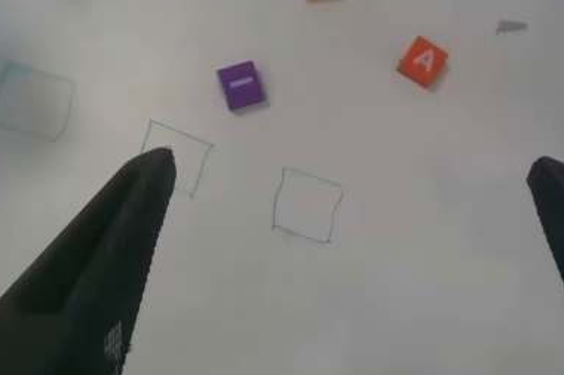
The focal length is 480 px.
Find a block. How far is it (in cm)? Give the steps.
Location: (422, 65)
Edge pixels: (407, 51), (439, 72)
Size in the image = √((439 − 407)² + (72 − 51)²) = 38 px
Physical size ≈ 3.1 cm
Depth = focal length × physical size / size in the image = 480 × 3.1 / 38 = 39.2 cm
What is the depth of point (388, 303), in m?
0.373
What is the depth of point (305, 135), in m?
0.386
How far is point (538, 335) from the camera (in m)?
0.378
